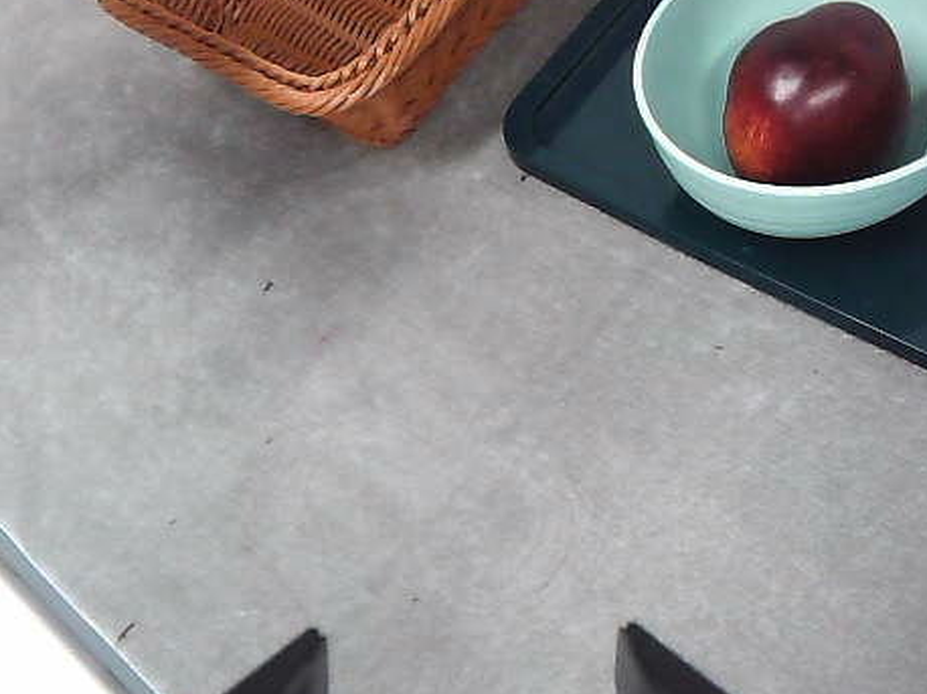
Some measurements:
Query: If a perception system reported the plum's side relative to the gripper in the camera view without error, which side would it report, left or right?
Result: right
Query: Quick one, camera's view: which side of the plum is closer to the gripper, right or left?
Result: left
